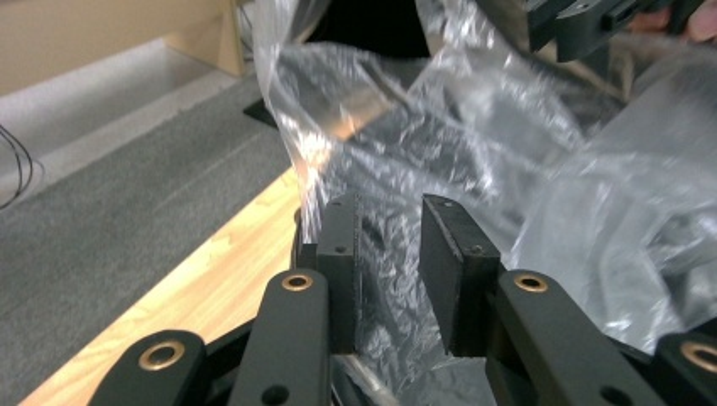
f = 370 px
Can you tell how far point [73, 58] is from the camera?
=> Its depth is about 1.24m.
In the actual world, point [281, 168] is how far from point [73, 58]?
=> Around 0.79m.
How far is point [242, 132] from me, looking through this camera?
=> About 1.62m.
